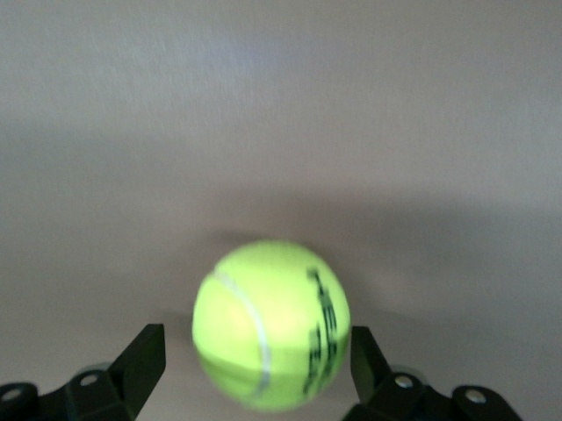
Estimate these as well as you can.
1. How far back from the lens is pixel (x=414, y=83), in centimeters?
~14.6 cm.
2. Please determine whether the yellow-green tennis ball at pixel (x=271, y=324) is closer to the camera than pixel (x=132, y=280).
Yes.
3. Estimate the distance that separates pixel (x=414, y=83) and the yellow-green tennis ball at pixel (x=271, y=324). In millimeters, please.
~116 mm.
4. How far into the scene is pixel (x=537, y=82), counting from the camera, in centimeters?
~14.3 cm.
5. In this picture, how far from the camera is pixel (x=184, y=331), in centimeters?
~16.7 cm.
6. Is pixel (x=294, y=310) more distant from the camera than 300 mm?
No.
